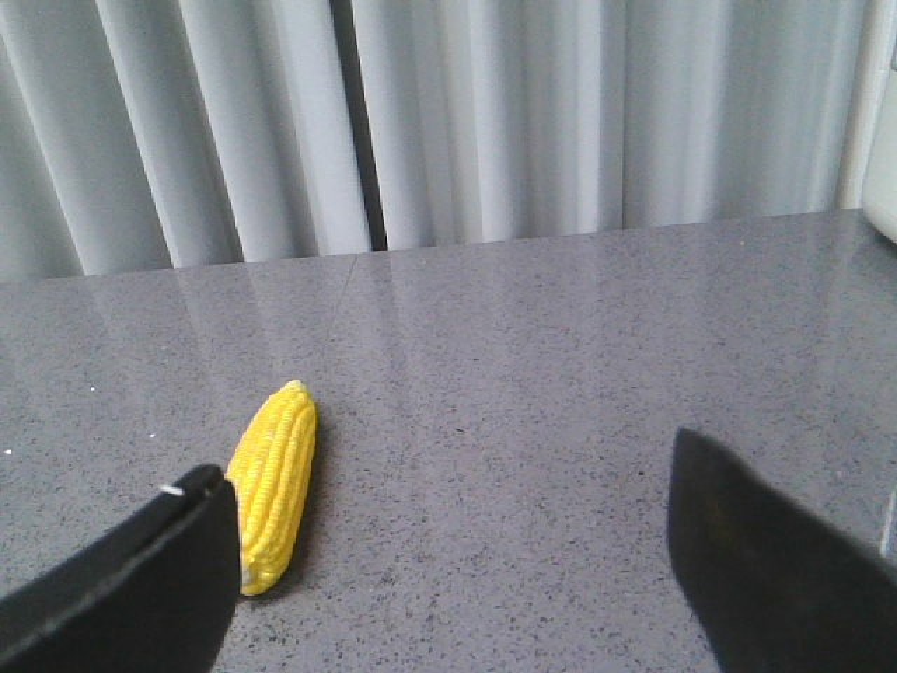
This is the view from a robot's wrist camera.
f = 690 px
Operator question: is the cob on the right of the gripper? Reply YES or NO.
NO.

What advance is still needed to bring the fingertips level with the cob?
About 24.3 centimetres.

